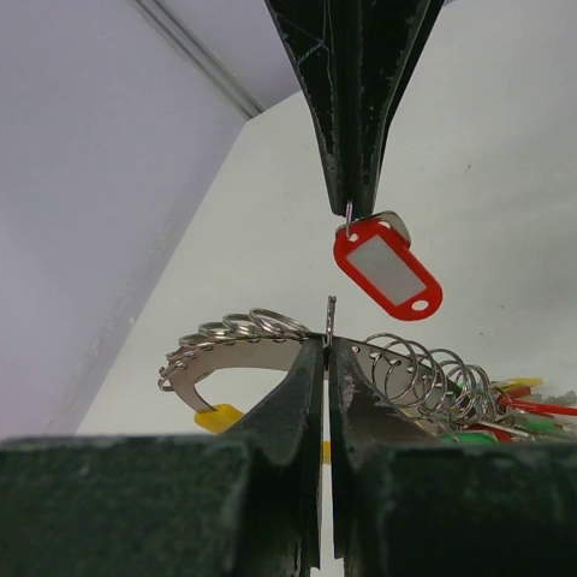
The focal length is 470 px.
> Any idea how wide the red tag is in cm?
2 cm
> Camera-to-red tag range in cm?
15 cm
